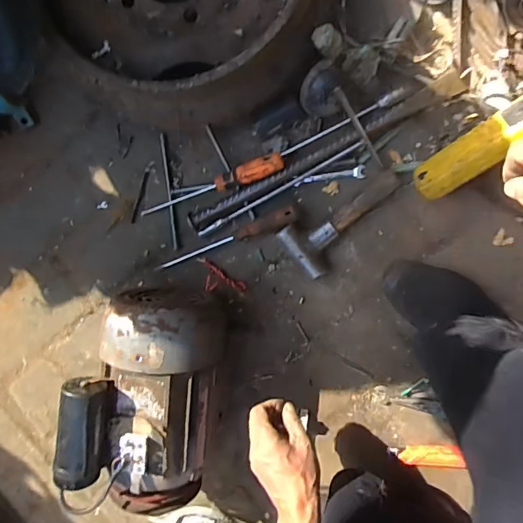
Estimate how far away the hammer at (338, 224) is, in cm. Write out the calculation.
Opposite edges: (292, 257), (399, 180)
True size across the line of sight: about 20.2 cm
Apparent size = sqrt((399 - 292)^2 + (257 - 180)^2) = 132 px
Focal length: about 450 px
Distance = focal length * true size / apparent size = 450 * 20.2 / 132 = 68.9 cm
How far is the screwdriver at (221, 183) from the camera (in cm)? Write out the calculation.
Opposite edges: (141, 213), (283, 159)
True size across the line of sight: about 24.0 cm
Apparent size = sqrt((283 - 141)^2 + (213 - 159)^2) = 152 px
Distance = focal length * true size / apparent size = 450 * 24.0 / 152 = 71.1 cm
